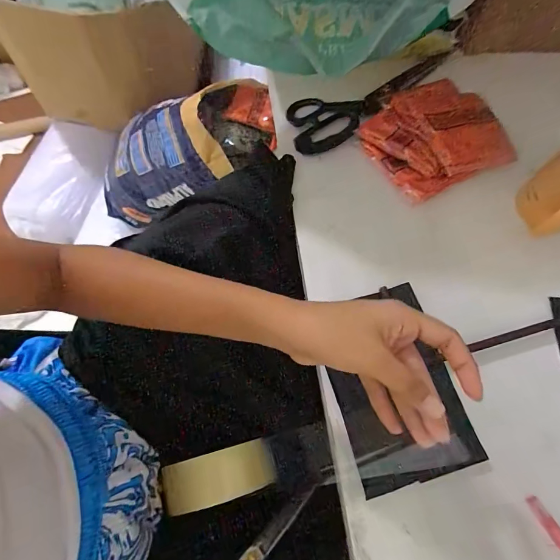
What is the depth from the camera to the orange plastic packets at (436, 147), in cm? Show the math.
Edges: (371, 159), (489, 107)
True span across the view: about 16.6 cm
Span in the image = sqrt((489 - 371)^2 + (159 - 107)^2) = 129 px
Focal length: about 350 px
Distance = focal length * true span / span in the image = 350 * 16.6 / 129 = 45.0 cm
